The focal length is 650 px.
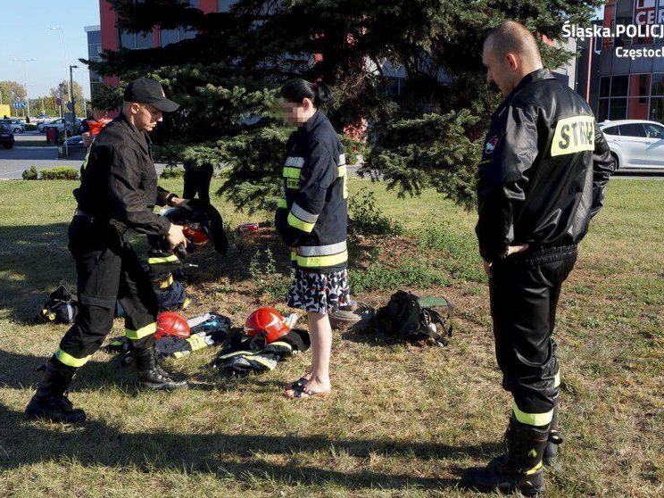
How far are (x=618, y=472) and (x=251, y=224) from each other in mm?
6462

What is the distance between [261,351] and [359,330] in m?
0.99

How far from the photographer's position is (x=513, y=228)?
2.89 meters

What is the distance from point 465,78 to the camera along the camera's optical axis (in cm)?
692

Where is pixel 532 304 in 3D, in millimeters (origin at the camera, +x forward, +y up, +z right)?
(2946, -252, 906)

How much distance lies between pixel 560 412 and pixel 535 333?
1301mm

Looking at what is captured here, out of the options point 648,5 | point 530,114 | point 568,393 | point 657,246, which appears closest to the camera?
point 530,114

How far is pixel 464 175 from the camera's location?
6.52 m

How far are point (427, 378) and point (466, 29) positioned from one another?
3.81 metres

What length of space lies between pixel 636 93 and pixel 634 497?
34141 mm

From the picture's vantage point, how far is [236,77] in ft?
21.9

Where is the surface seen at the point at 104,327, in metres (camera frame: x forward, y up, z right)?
(4.16, -0.50, -1.44)

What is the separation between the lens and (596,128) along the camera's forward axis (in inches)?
125

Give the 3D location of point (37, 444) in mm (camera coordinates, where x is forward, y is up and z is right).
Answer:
(3803, -1127, -1704)

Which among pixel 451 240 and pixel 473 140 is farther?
pixel 451 240

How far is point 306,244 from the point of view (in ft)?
13.6

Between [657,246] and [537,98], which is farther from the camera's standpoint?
[657,246]

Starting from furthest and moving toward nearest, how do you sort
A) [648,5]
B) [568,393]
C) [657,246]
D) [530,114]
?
[648,5]
[657,246]
[568,393]
[530,114]

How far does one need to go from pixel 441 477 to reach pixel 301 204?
175cm

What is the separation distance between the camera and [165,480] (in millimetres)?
3419

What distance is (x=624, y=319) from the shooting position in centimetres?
577

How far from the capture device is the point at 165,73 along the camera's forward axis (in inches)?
254
